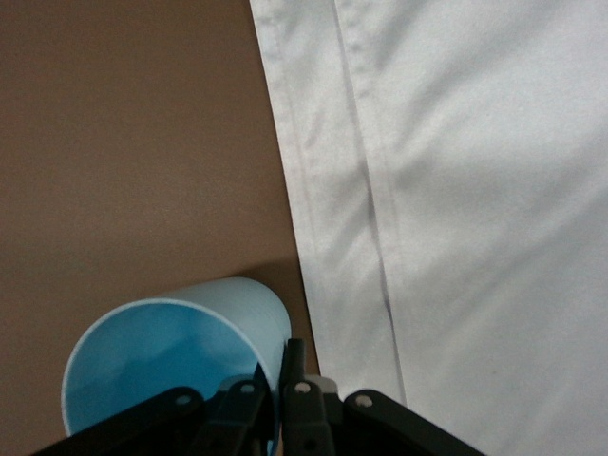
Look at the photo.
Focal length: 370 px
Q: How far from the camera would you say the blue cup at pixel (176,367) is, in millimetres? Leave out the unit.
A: 184
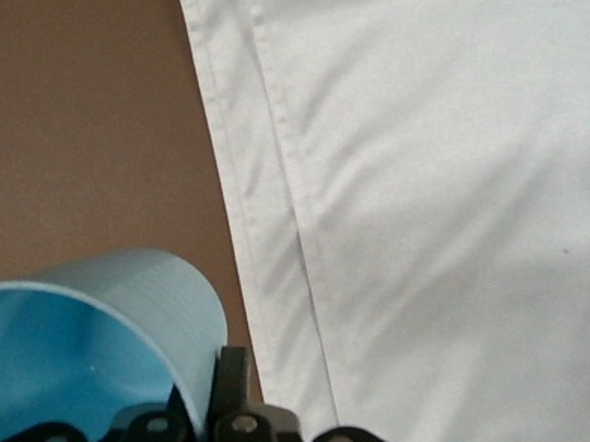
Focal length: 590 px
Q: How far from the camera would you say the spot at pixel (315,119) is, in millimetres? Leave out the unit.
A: 369
